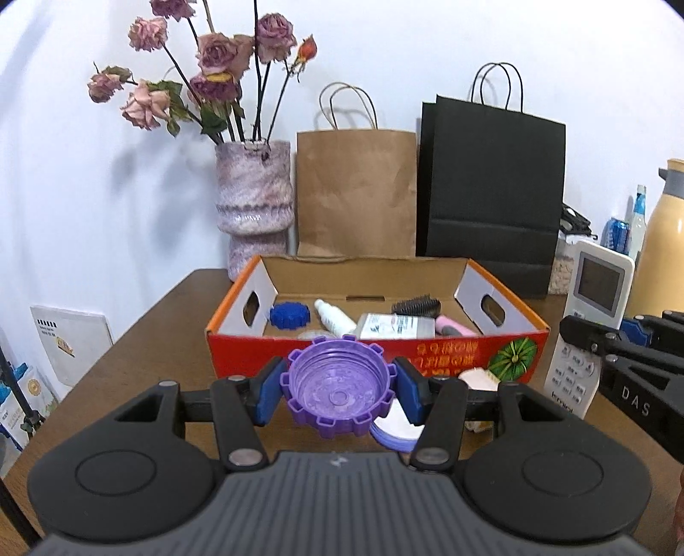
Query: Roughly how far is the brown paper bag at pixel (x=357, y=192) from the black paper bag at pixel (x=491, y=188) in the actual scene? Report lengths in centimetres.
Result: 22.1 centimetres.
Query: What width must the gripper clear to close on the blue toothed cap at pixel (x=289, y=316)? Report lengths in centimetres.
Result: 5.2 centimetres.
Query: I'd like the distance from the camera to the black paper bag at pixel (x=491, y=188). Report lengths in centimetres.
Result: 45.3 centimetres.
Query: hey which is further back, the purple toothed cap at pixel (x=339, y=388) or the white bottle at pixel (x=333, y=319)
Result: The white bottle.
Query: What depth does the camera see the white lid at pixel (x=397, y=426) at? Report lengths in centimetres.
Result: 25.0 centimetres.
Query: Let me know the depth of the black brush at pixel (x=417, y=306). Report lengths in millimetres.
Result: 425 millimetres.
